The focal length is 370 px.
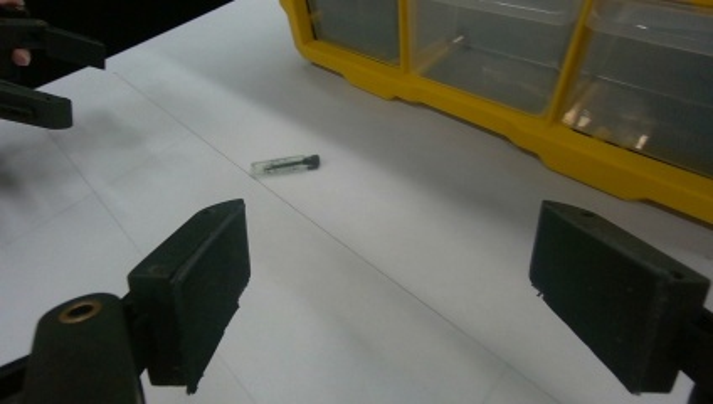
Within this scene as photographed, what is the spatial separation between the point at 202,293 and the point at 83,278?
0.223 metres

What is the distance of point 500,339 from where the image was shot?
18.1 cm

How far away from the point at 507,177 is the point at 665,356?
0.191 metres

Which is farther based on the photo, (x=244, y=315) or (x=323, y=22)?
(x=323, y=22)

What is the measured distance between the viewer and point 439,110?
303 millimetres

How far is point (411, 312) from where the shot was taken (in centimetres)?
19.7

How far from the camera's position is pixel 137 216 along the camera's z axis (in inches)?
10.58

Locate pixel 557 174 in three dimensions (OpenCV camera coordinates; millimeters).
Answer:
(135, -19, 243)

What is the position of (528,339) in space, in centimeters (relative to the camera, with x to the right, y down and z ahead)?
(8.6, 6.7, 17.9)

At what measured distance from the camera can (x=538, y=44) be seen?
8.42 inches

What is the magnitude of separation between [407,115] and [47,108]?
9.89 inches

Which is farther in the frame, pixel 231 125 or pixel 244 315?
pixel 231 125

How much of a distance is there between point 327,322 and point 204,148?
0.195m

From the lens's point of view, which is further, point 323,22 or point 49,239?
point 323,22

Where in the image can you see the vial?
(286,165)

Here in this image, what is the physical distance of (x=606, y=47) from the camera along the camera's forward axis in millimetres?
193

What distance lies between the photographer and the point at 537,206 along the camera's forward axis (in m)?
0.229

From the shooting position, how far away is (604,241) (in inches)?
2.99
